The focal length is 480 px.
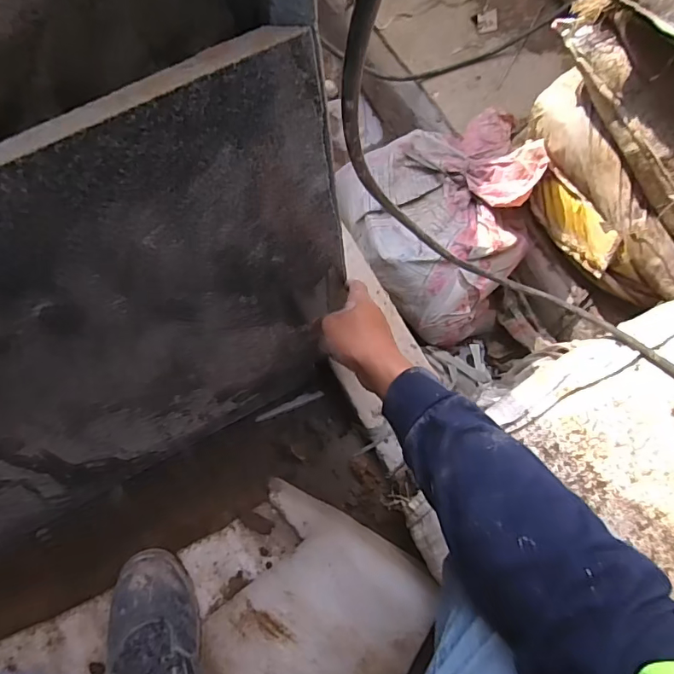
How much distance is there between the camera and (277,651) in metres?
0.585

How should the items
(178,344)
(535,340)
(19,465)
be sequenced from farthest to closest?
1. (535,340)
2. (19,465)
3. (178,344)

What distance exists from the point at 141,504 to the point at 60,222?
585mm

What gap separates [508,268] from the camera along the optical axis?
801 millimetres

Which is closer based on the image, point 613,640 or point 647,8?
point 613,640

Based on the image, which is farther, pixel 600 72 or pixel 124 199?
pixel 600 72

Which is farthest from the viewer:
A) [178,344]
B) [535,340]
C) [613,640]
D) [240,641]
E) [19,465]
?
[535,340]

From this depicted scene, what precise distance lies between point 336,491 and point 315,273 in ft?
1.238

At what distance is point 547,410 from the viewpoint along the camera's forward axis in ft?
1.777

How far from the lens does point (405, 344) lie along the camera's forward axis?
739mm

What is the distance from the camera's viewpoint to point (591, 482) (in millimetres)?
494

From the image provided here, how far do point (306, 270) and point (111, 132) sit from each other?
0.243 metres

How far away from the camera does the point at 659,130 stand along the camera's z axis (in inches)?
23.39

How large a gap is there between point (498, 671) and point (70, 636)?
1.933ft

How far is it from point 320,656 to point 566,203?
735 millimetres

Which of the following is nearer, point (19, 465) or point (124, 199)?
point (124, 199)

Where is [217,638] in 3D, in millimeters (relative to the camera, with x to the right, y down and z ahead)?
(-152, 384, 614)

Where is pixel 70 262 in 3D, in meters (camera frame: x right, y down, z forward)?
(-0.175, -0.049, 0.313)

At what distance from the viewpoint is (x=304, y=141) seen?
319 millimetres

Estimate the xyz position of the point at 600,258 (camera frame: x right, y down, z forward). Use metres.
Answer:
(0.395, -0.119, 0.708)

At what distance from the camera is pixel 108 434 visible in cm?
58.0

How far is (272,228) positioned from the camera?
0.386m
